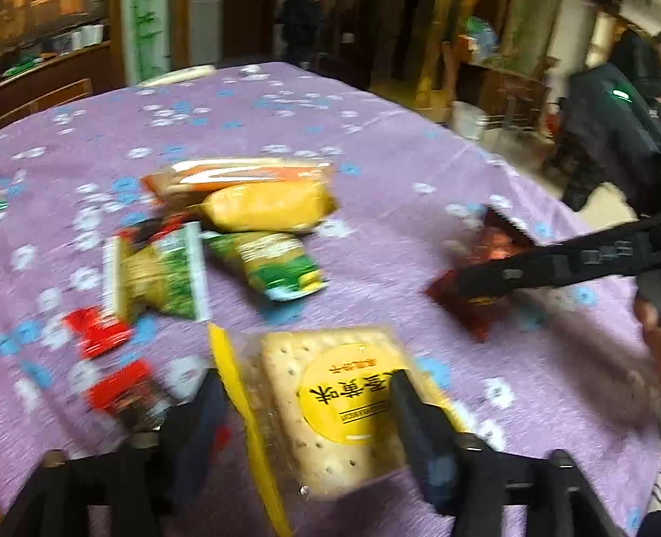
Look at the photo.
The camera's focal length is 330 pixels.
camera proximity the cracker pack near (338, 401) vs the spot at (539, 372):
the cracker pack near (338, 401)
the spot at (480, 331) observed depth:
0.195 m
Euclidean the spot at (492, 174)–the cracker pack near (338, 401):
0.360 m
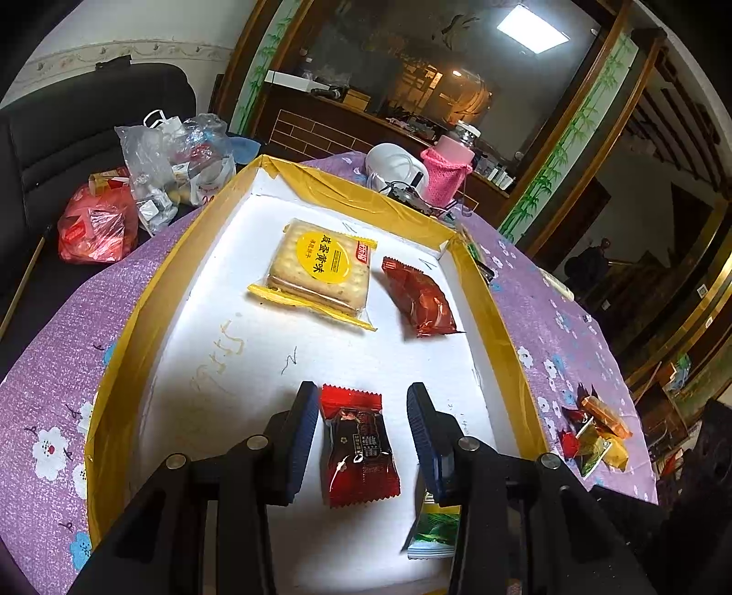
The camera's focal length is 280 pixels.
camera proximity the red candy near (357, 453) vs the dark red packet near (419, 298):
the red candy
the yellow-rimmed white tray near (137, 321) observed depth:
0.087 m
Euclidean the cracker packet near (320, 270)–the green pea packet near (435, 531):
0.172 m
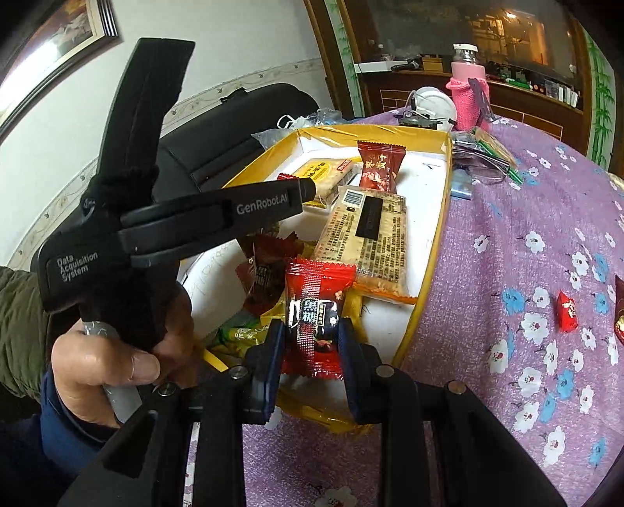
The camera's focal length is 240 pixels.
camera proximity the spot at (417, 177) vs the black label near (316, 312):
the black label near (316, 312)
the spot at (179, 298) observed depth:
0.106 m
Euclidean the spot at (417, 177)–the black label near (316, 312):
0.211 m
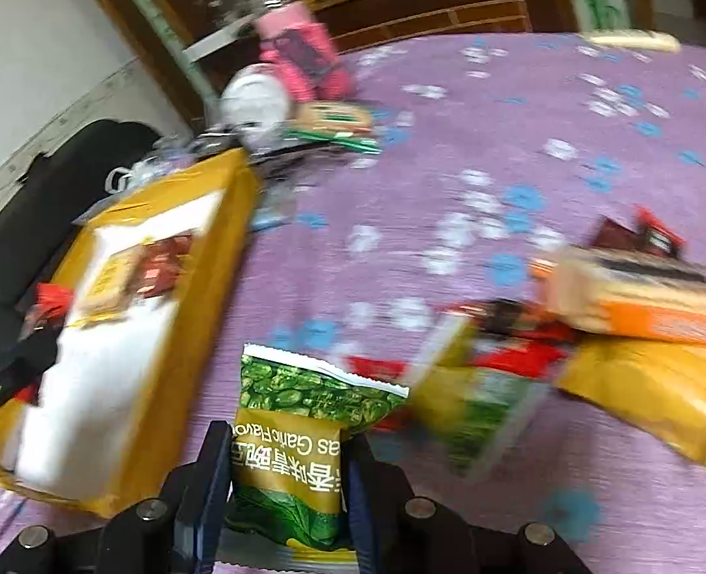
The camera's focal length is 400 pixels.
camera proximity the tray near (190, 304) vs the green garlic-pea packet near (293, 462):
the green garlic-pea packet
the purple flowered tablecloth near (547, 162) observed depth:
0.266 m
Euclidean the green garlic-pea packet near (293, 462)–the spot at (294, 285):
0.178 m
